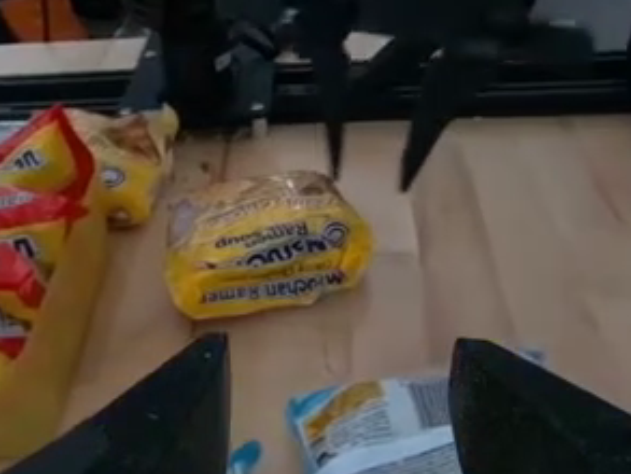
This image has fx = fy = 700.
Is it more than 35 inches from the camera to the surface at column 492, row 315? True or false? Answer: False.
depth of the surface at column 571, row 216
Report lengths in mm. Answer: Maybe 475 millimetres.
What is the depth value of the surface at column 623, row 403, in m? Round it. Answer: It's about 0.36 metres away.
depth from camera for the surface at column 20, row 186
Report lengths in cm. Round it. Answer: About 38 centimetres.
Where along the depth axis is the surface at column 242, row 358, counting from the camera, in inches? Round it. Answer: Close to 15 inches.
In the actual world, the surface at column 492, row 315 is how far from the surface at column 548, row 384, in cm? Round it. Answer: ~33 centimetres
